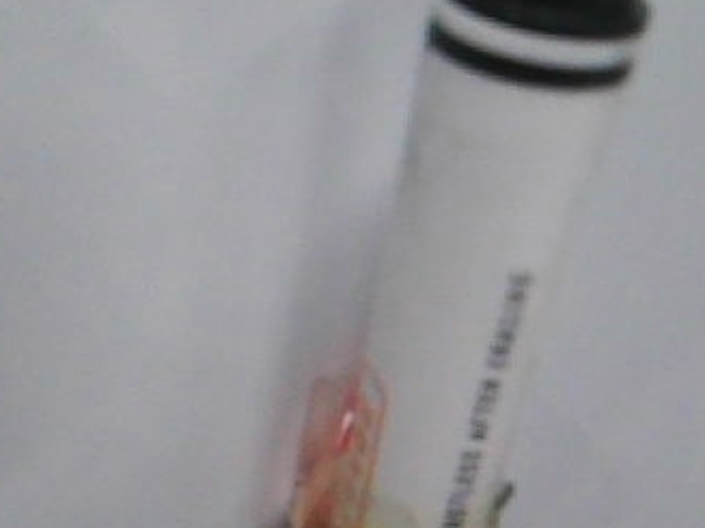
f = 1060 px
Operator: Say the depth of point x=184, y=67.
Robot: ~76 millimeters.
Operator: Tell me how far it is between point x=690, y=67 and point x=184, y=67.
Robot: ~63 millimeters.
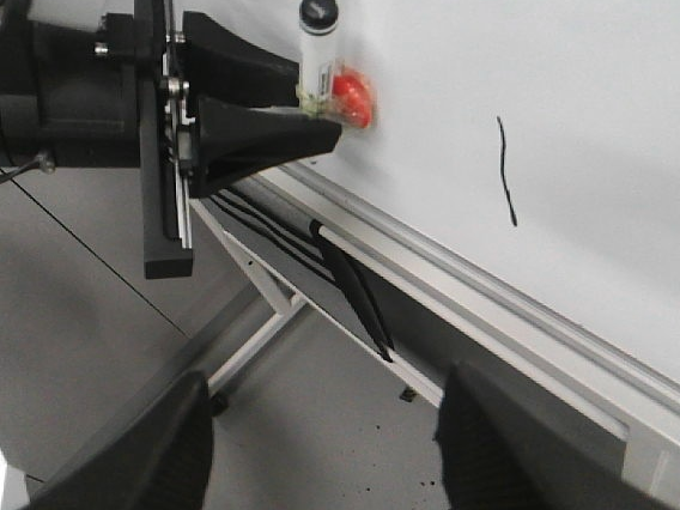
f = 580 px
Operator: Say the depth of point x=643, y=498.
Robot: ~70 millimeters.
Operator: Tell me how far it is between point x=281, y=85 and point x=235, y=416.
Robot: ~1151 millimeters.
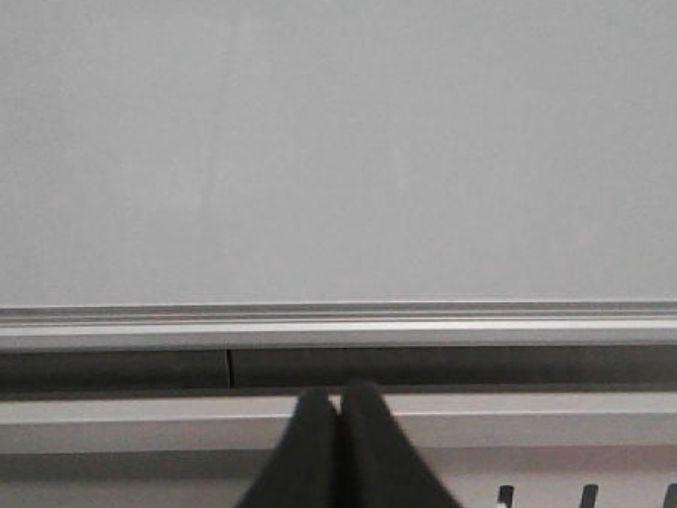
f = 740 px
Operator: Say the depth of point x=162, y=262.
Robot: ~294 millimeters.
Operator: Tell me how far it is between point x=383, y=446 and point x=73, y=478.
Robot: ~304 millimeters.
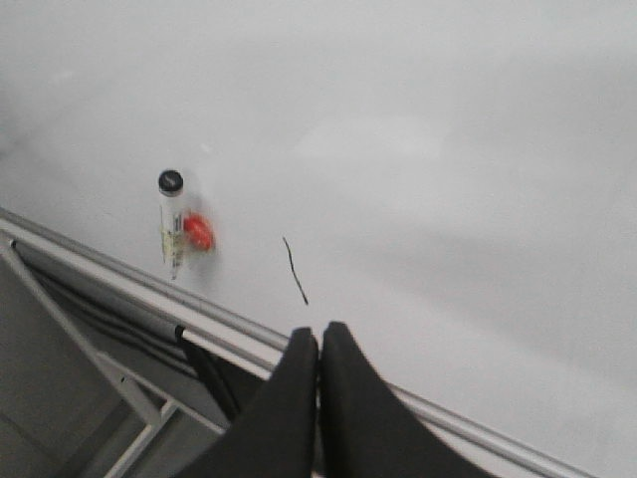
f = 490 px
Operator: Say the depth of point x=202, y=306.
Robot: ~467 millimeters.
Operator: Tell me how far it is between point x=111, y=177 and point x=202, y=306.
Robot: ~148 millimeters.
